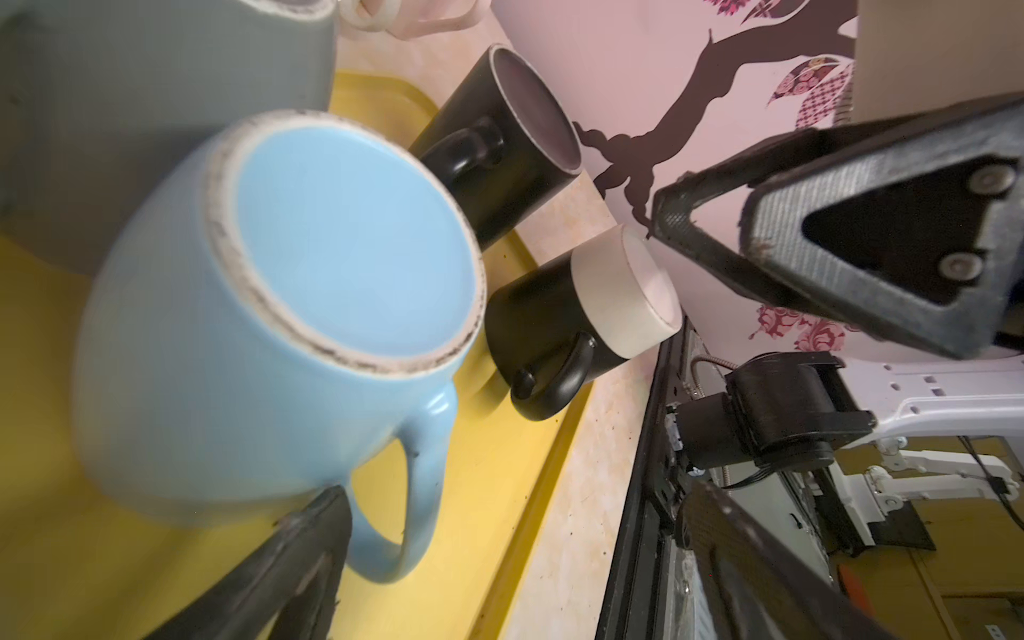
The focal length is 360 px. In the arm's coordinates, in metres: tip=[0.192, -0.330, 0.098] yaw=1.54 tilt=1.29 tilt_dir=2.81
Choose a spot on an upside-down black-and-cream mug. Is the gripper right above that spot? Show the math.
Upside-down black-and-cream mug: pixel (582, 321)
Where the gripper would land: (366, 545)
Error right in the image: about 0.065 m
Error up in the image: about 0.100 m
Image right, in the arm's axes = (cos(yaw), sin(yaw)) = (cos(1.54), sin(1.54)) = (0.031, 1.000)
Image up, in the arm's axes = (-sin(yaw), cos(yaw)) = (-1.000, 0.031)
Move = error right * image right + error up * image up = 0.065 * (0.031, 1.000) + 0.100 * (-1.000, 0.031) = (-0.098, 0.068) m
Goal = tip + move = (0.192, -0.330) + (-0.098, 0.068) = (0.094, -0.262) m
Distance to move = sqrt((-0.098)^2 + 0.068^2) = 0.119 m
Lined up (within 0.02 m)? 0.119 >= 0.02, so no
